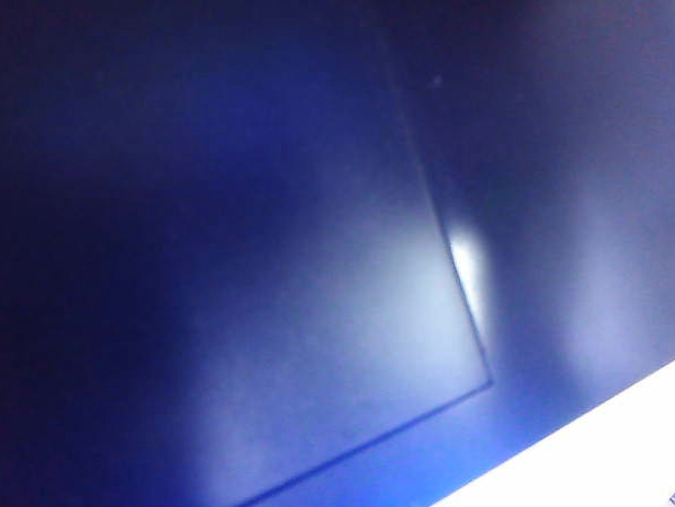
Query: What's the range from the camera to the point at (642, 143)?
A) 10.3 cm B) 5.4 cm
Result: A)
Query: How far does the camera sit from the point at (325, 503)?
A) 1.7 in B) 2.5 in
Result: B)
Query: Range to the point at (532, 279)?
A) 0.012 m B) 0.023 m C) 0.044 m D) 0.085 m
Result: D)
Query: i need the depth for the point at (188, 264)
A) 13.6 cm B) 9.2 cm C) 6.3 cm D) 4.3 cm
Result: C)
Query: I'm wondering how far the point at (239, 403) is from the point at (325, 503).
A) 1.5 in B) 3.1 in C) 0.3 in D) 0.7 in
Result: D)
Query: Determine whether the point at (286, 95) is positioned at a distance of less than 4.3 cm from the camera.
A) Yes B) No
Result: B)
